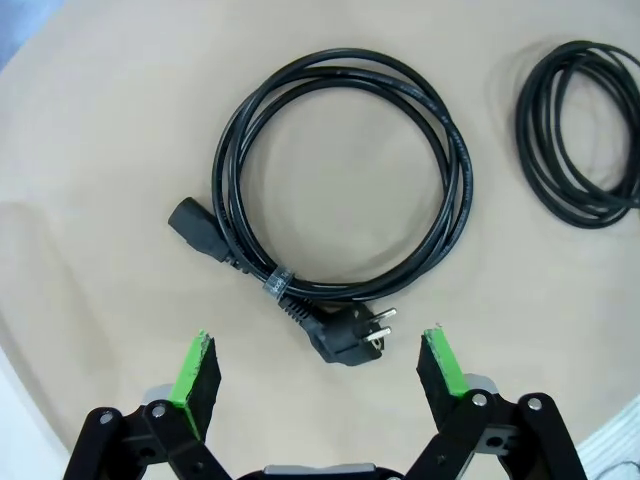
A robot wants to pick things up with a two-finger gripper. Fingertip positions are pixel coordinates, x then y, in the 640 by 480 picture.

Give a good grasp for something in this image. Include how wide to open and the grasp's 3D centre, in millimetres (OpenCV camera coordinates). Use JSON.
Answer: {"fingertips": [[399, 234], [450, 272]], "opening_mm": 43, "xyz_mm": [68, 4, 224]}

